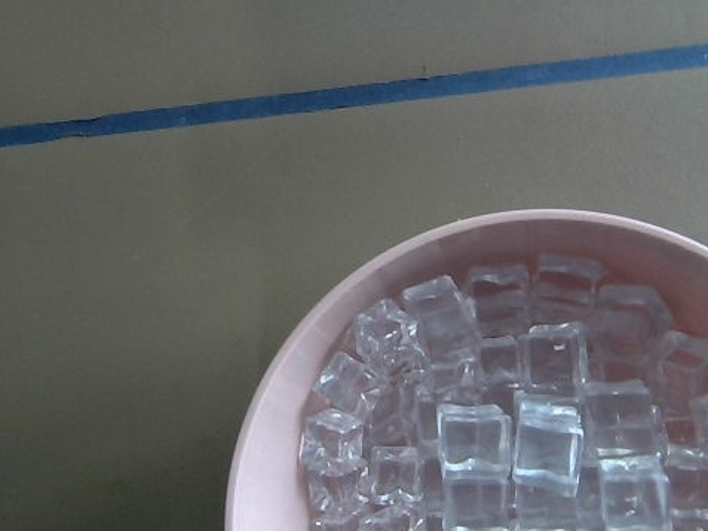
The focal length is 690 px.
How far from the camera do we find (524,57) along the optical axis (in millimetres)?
311

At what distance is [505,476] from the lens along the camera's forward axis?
0.832 ft

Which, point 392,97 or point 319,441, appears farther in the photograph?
point 392,97

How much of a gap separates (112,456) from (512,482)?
191 millimetres

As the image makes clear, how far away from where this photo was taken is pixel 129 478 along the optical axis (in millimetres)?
332

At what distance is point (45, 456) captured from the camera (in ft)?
1.107

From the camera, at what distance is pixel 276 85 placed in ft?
1.067

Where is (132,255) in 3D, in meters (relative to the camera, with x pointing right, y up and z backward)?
(-0.107, 0.005, -0.333)

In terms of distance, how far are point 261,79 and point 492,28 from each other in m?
0.111

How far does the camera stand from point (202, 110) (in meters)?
0.329

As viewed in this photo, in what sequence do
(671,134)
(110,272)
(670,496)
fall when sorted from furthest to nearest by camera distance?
(110,272)
(671,134)
(670,496)

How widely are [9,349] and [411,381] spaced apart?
0.204 metres

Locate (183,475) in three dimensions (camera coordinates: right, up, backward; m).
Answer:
(-0.080, -0.099, -0.329)

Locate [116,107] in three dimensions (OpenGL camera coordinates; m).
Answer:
(-0.116, 0.077, -0.334)

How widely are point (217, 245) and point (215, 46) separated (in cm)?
9.6

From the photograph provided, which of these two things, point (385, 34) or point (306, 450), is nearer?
point (306, 450)

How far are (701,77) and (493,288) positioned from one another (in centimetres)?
14.3

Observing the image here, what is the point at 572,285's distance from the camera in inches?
10.24

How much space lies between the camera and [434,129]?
316 mm

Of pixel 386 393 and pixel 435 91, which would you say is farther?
pixel 435 91

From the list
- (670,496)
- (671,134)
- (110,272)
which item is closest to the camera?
(670,496)

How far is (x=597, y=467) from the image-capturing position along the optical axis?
0.251 m

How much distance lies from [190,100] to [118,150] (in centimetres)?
4.3
